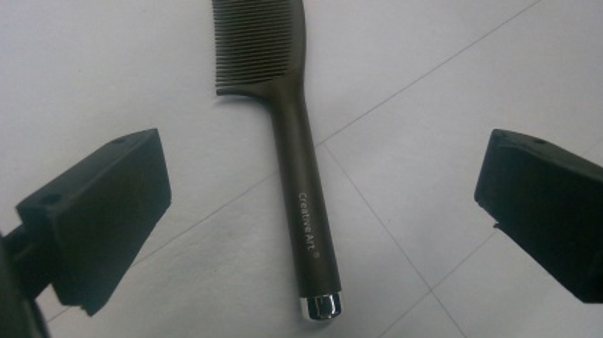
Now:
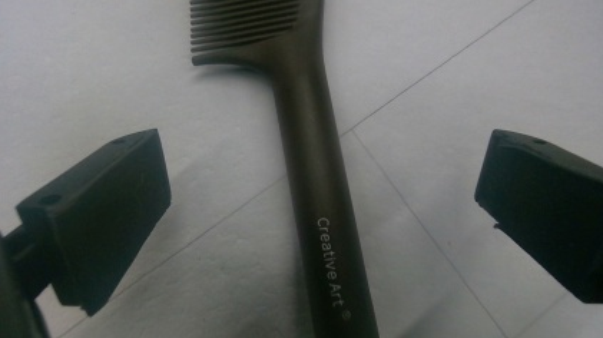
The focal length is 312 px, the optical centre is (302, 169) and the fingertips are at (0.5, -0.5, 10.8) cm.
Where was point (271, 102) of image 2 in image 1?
[269, 121]
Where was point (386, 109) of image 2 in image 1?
[354, 125]
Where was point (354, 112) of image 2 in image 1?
[326, 130]
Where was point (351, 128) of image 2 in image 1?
[323, 140]
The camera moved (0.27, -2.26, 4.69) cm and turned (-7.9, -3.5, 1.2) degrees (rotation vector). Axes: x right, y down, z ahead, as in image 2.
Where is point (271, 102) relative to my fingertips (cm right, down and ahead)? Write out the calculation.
Match in image 1: (269, 121)
Lens distortion: small
Corrected for the turn = (269, 121) rotated by (7.9, 3.5, -1.2) degrees = (286, 77)
Disparity in y = 77 - 102 = -25 px
Pixels from centre = 77 - 169 = -92 px
Depth = (focal length × move down - pixels from centre × move ahead) / disparity = (312 × (-2.26) - (-92) × 4.69) / (-25) = (-705.12 - (-431.48)) / (-25) = -273.64 / (-25) = 10.9 cm
Right of the camera = (x - centre x) × depth / focal length = (271 - 302) × 10.9 / 312 = -1.1 cm
Down from the camera = (y - centre y) × depth / focal length = (102 - 169) × 10.9 / 312 = -2.3 cm
Offset = (right, down, depth) - fingertips = (-1.1, -2.3, 10.9) - (0.5, -0.5, 10.8) = (-1.6, -1.8, 0.1) cm
Between the fingers? maybe
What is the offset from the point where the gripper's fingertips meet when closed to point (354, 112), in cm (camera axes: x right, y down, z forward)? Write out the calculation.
Match in image 1: (326, 130)
Lens distortion: small
Corrected for the turn = (326, 130) rotated by (7.9, 3.5, -1.2) degrees = (345, 84)
Disparity in y = 84 - 112 = -28 px
Pixels from centre = 84 - 169 = -85 px
Depth = (focal length × move down - pixels from centre × move ahead) / disparity = (312 × (-2.26) - (-85) × 4.69) / (-28) = (-705.12 - (-398.65)) / (-28) = -306.47 / (-28) = 10.9 cm
Right of the camera = (x - centre x) × depth / focal length = (354 - 302) × 10.9 / 312 = 1.8 cm
Down from the camera = (y - centre y) × depth / focal length = (112 - 169) × 10.9 / 312 = -2.0 cm
Offset = (right, down, depth) - fingertips = (1.8, -2.0, 10.9) - (0.5, -0.5, 10.8) = (1.3, -1.5, 0.1) cm
Between the fingers? maybe
